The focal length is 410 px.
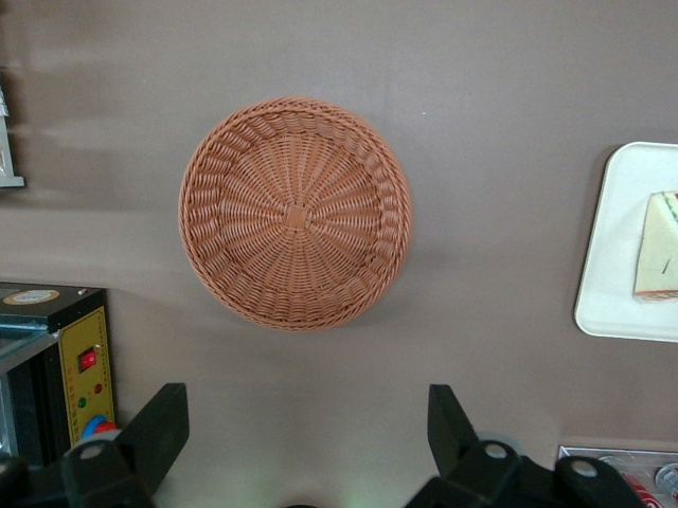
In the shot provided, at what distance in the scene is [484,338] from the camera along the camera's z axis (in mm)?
596

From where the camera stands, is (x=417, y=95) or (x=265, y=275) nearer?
(x=417, y=95)

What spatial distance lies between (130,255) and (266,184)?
22.9 centimetres

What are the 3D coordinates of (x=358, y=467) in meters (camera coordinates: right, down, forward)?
(0.027, 0.332, 0.654)

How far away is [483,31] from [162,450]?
0.56 metres

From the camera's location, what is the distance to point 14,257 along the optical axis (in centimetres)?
59.8

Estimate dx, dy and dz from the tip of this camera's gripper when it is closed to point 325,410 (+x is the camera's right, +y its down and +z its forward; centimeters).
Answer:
(-1.3, 18.0, 47.0)

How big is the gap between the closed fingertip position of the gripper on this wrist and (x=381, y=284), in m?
0.37

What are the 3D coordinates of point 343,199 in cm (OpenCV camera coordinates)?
(0.2, -8.0, 54.6)

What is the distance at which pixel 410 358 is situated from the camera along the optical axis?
1.994 ft

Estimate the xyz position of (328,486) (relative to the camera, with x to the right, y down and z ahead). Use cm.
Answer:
(-2.1, 36.9, 66.4)

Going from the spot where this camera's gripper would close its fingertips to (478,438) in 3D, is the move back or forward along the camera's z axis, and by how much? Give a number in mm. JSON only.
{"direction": "back", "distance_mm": 48}

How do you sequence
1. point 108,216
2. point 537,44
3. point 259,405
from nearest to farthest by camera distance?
point 537,44 < point 108,216 < point 259,405

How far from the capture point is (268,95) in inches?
20.96

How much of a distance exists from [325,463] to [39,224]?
21.99 inches

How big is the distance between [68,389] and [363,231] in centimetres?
43.6

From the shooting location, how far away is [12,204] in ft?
1.90

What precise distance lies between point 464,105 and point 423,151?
0.08 meters

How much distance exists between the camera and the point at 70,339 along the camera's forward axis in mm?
526

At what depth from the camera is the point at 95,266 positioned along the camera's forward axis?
59.6cm

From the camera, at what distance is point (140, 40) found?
0.52 meters

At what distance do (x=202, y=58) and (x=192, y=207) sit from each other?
0.635ft

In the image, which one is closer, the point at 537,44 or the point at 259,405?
the point at 537,44

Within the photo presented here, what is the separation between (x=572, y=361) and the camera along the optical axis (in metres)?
0.60

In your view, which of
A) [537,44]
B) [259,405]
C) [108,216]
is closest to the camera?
[537,44]

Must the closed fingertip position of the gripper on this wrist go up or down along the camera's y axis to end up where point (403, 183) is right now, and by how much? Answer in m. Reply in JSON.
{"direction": "up", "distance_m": 0.143}

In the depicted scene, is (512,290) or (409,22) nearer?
(409,22)
